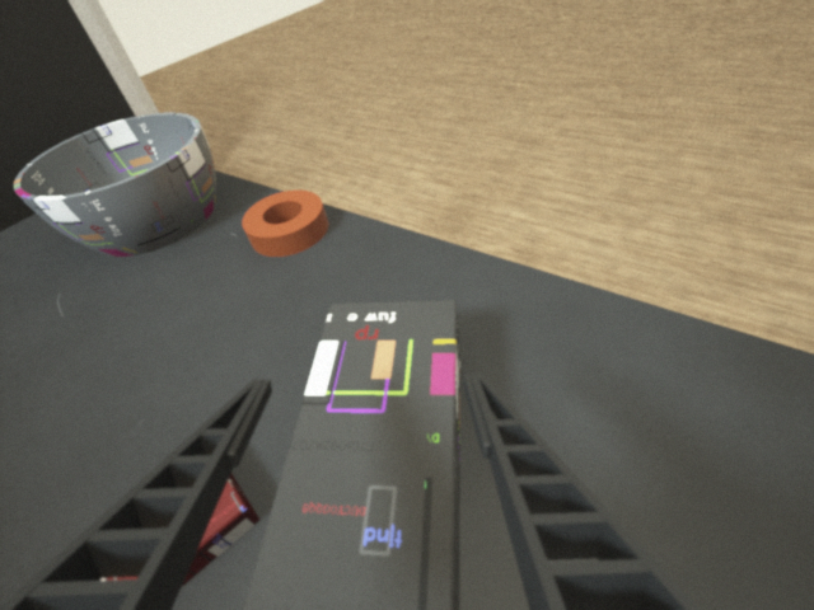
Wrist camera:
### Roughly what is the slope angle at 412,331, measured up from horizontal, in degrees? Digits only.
0

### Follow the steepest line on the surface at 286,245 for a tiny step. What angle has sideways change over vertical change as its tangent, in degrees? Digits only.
0

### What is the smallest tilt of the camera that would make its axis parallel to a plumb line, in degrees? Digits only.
45

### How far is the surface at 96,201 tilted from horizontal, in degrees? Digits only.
88

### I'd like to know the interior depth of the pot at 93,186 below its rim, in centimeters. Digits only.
6.5

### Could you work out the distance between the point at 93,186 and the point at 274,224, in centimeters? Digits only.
21.1

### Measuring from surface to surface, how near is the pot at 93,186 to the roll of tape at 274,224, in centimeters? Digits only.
4.6

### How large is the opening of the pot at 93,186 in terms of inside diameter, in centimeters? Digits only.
13.7

